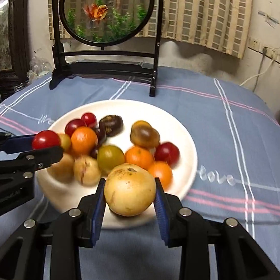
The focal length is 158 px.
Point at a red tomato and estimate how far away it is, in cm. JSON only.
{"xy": [45, 140], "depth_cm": 14.7}
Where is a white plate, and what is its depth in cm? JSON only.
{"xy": [184, 134], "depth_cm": 26.0}
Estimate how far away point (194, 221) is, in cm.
6.8
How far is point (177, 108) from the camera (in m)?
0.37
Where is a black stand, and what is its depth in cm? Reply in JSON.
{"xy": [107, 62], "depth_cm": 46.2}
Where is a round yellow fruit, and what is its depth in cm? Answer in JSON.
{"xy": [130, 189], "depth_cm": 9.3}
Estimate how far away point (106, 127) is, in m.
0.28
